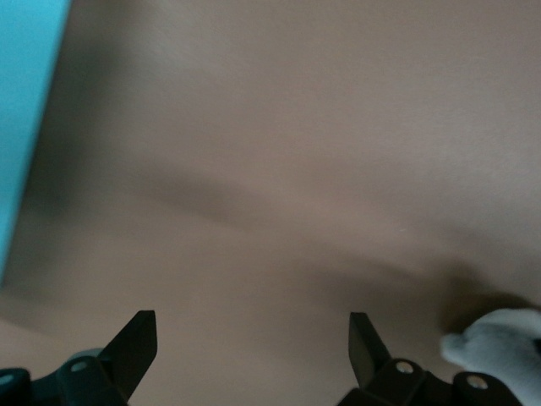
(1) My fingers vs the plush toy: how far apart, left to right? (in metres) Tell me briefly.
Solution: Maybe 0.192 m to the right.
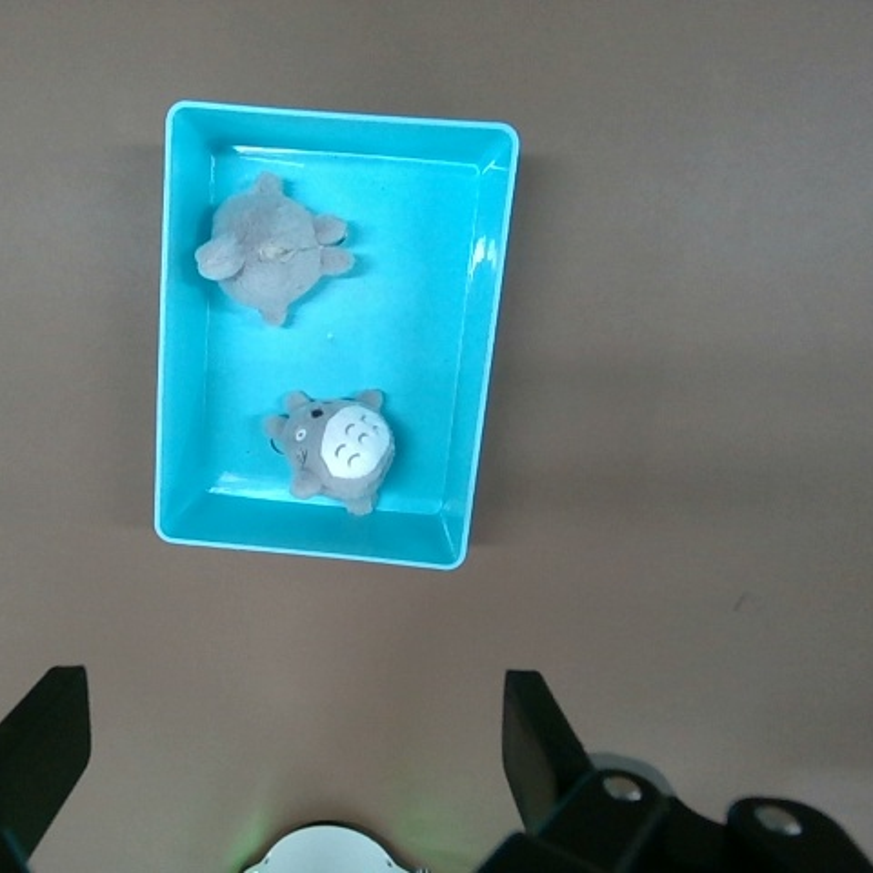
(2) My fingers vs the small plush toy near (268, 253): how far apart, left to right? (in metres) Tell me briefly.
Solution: Maybe 0.046 m to the left.
